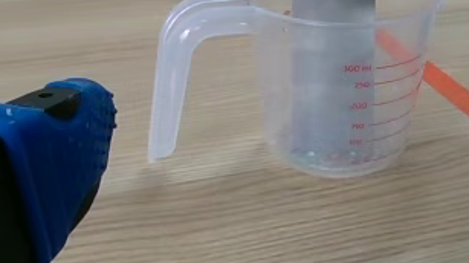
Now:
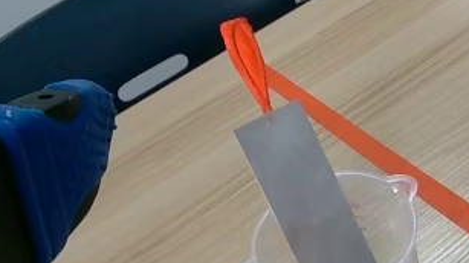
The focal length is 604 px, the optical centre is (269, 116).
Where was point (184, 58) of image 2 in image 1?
out of view
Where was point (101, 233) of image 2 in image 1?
[86, 27]
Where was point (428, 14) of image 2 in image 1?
out of view
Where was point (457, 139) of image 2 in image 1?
out of view
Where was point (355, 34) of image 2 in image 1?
out of view
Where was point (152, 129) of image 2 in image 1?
out of view
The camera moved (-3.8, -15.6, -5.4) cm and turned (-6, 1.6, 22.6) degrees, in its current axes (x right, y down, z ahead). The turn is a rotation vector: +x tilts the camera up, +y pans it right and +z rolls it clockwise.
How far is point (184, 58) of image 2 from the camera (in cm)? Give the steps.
In image 1: out of view, so can't triangulate
Depth: about 86.6 cm
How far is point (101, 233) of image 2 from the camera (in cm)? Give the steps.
In image 1: (86, 27)
Lens distortion: small
With the camera's turn undone = (86, 27) rotated by (6, -1.6, -22.6) degrees = (32, 45)
Disparity in y = 45 - 233 = -188 px
Pixels from centre = 45 - 116 = -71 px
Depth = (focal length * move down - pixels from centre * move ahead) / disparity = (604 * (-15.6) - (-71) * (-5.4)) / (-188) = (-9422.4 - 383.4) / (-188) = -9805.8 / (-188) = 52.2 cm
